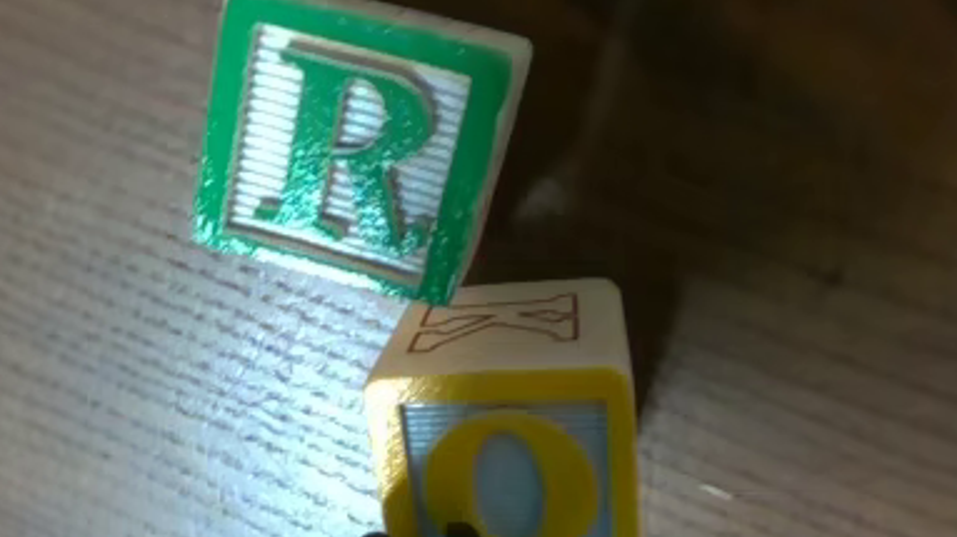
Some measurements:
the block seen at <366, 88> breadth: 1.2 inches.
